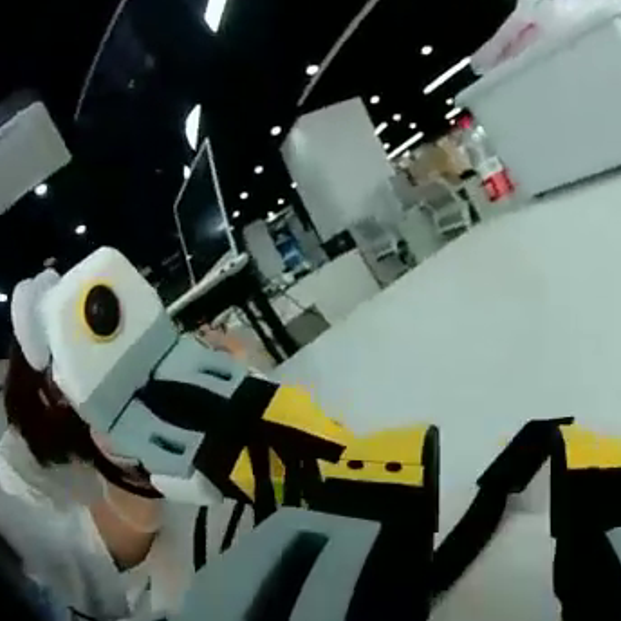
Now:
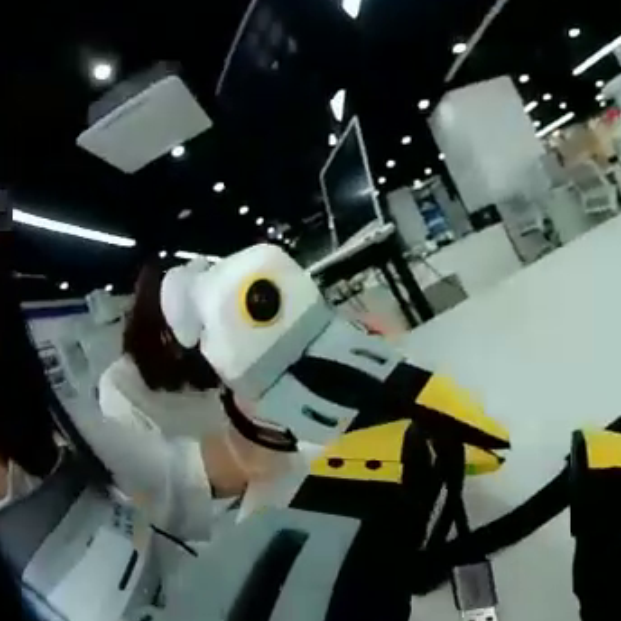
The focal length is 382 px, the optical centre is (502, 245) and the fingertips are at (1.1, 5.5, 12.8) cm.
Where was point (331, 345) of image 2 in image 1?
[178, 365]
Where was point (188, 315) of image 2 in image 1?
[36, 336]
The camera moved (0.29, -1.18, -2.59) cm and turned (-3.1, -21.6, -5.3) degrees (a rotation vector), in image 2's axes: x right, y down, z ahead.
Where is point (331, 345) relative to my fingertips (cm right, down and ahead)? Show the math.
Match in image 1: (178, 365)
Lens distortion: too large to triangulate
Estimated depth ≈ 19.4 cm
Right of the camera ≈ -9.6 cm
Down from the camera ≈ 5.6 cm
From the fingertips = (right, down, depth) − fingertips = (-9.6, 5.6, 19.4) − (1.1, 5.5, 12.8) = (-10.7, 0.1, 6.6) cm
Is that point where the fingertips would close? no
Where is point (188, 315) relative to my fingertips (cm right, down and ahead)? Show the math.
Match in image 1: (36, 336)
Lens distortion: too large to triangulate
Estimated depth ≈ 14.8 cm
Right of the camera ≈ -16.5 cm
Down from the camera ≈ 3.6 cm
From the fingertips = (right, down, depth) − fingertips = (-16.5, 3.6, 14.8) − (1.1, 5.5, 12.8) = (-17.6, -1.9, 2.0) cm
Is that point where the fingertips would close? no
